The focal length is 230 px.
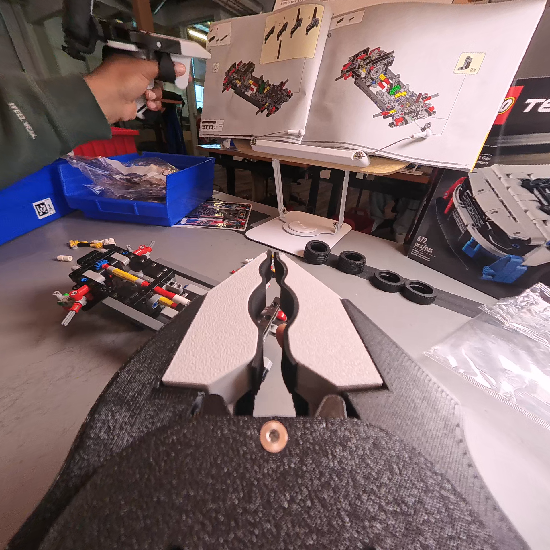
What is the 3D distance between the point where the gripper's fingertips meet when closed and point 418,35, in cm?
39.0

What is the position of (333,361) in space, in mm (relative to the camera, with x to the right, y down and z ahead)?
(18, 26, 70)

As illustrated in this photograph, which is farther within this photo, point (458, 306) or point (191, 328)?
point (458, 306)

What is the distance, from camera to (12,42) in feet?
15.870

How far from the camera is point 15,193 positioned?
1.262ft

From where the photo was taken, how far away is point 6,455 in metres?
0.152

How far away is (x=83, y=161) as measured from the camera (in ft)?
1.552

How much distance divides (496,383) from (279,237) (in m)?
0.362

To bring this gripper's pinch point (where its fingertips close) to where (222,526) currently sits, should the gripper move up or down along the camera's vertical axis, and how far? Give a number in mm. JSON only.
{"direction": "down", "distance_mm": 56}

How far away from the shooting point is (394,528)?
38 millimetres

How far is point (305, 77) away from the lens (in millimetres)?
362

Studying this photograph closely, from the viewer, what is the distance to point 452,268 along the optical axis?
14.99 inches

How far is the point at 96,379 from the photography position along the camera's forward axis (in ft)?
0.653

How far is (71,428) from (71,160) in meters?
0.490

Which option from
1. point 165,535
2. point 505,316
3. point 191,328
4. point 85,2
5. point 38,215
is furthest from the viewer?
point 38,215

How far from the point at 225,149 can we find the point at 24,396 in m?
2.183

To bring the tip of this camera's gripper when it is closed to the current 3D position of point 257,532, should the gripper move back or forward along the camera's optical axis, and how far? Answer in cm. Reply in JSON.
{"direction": "back", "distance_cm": 11.5}

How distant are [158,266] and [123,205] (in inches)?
11.20

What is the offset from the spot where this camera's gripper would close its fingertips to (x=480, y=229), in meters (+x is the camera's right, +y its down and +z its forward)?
(0.300, -0.053, 0.184)

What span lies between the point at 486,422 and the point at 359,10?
20.85 inches

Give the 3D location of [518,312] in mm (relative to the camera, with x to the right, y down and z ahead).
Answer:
(276, 42, 262)

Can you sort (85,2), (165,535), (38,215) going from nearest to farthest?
(165,535), (85,2), (38,215)

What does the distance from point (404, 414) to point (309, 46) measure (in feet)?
1.592

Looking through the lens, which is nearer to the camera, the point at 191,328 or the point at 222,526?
the point at 222,526

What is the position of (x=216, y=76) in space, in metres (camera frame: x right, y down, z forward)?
(-0.113, -0.382, 0.445)

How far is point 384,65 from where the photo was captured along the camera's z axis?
0.322 meters

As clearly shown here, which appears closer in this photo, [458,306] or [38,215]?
[458,306]
